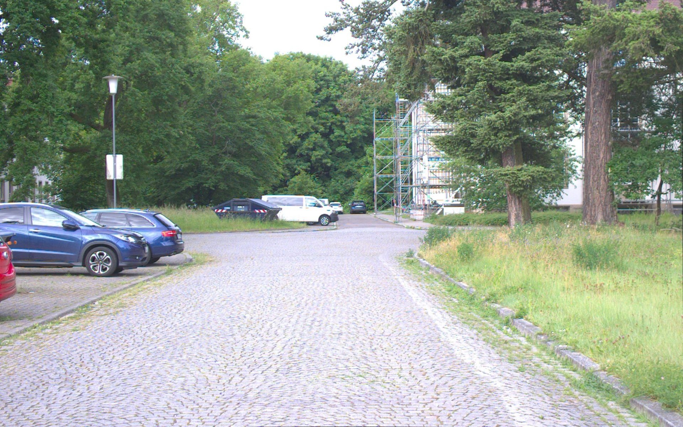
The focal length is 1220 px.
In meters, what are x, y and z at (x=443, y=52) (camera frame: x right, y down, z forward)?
(3.15, -4.73, 37.01)

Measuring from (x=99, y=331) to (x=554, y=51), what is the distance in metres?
25.5

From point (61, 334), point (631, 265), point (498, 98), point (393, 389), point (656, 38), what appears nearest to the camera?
point (393, 389)

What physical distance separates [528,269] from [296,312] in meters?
6.13

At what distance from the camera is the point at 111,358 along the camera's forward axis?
12257 mm

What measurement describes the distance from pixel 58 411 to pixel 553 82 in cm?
3047

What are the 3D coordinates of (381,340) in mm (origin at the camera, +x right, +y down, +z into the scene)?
(472, 1456, 13642)

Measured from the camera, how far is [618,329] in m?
12.4

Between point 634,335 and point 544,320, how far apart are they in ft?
9.33

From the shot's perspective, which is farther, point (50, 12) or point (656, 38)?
point (50, 12)

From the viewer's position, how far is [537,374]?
11273mm

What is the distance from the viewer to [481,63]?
37.0m

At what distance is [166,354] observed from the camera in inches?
490

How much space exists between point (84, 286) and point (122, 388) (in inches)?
548

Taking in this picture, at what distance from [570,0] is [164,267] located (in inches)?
710

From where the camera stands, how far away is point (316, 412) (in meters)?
8.81

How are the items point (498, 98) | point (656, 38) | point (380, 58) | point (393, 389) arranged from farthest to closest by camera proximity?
point (380, 58) → point (498, 98) → point (656, 38) → point (393, 389)

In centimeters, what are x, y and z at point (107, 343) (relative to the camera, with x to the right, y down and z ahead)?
(-259, 150, 1364)

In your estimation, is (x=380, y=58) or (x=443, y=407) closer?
(x=443, y=407)

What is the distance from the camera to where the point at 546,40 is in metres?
37.8

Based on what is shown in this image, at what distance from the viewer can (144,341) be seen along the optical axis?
538 inches

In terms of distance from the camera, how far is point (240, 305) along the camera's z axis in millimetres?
18043

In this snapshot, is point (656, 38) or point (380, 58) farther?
point (380, 58)
